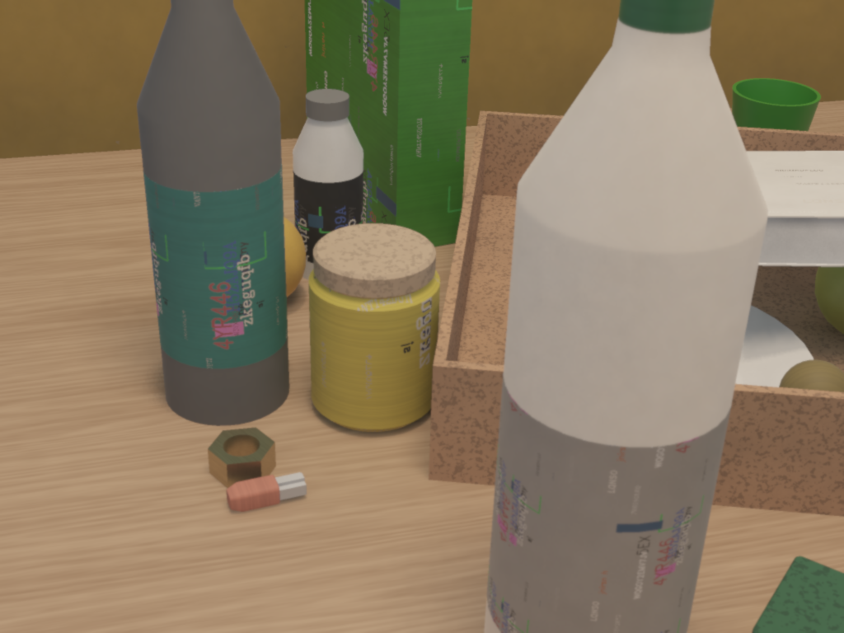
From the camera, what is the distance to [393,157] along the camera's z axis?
0.847m

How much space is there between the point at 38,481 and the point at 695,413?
0.382m

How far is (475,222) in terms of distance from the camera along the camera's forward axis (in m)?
0.862

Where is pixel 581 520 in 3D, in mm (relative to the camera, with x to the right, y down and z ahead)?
(60, 76, 428)

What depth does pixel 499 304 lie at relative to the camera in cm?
81.0

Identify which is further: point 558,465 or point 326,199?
point 326,199

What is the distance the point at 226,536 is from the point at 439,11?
15.89 inches

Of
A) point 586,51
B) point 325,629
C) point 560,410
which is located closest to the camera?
point 560,410

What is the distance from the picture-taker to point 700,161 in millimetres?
371

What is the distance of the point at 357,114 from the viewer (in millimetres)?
897

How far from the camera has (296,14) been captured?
1.110 meters

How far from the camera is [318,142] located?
0.790 metres

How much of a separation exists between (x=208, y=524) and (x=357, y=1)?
1.414 ft

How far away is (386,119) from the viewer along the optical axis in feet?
2.771

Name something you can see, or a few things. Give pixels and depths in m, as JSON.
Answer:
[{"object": "bottle", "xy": [326, 171], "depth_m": 0.793}, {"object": "plug", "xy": [264, 491], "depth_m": 0.608}]

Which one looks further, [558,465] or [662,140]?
[558,465]

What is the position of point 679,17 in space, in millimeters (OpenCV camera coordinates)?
(81, -94, 361)

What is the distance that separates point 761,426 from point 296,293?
0.356 meters
